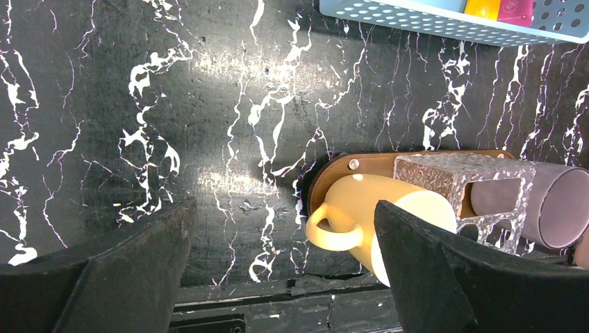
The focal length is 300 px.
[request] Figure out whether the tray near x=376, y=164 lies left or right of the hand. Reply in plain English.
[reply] From the hand's current position, the tray near x=376, y=164 is to the right.
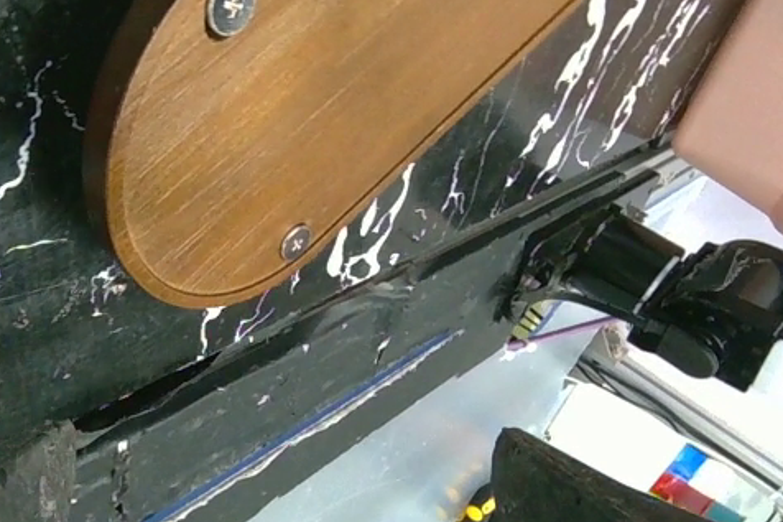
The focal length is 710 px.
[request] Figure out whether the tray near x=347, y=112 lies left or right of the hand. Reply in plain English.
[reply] From the hand's current position, the tray near x=347, y=112 is to the right.
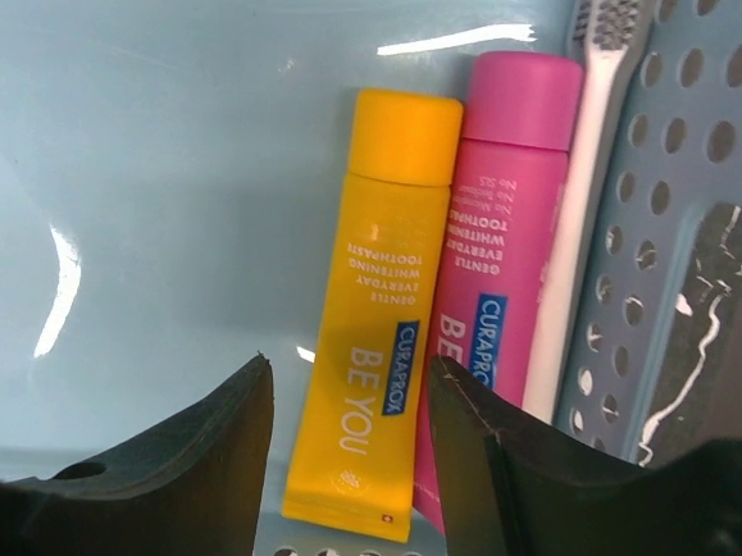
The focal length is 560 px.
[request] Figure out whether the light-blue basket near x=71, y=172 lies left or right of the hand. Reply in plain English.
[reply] From the hand's current position, the light-blue basket is to the left.
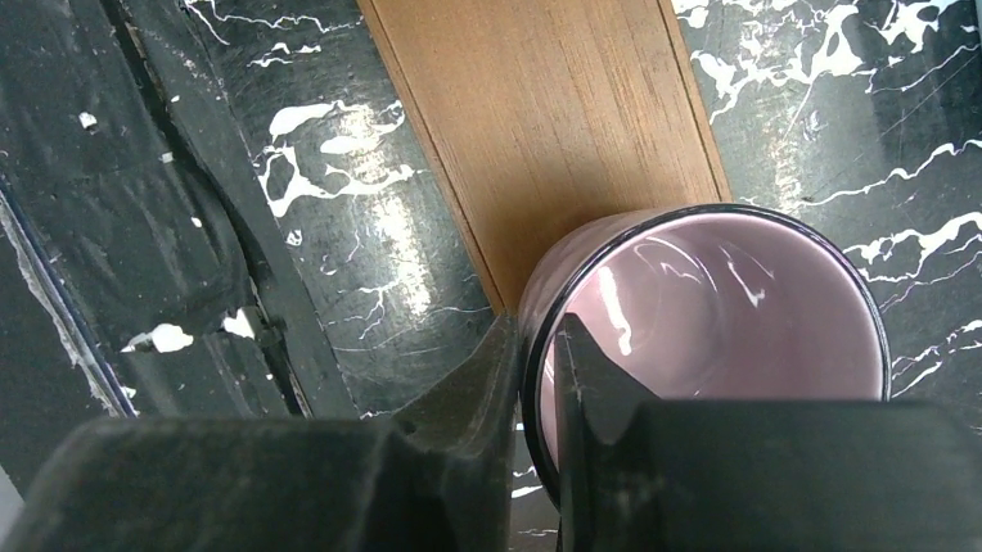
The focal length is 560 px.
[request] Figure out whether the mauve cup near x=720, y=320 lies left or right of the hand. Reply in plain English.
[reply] From the hand's current position, the mauve cup near x=720, y=320 is to the right.
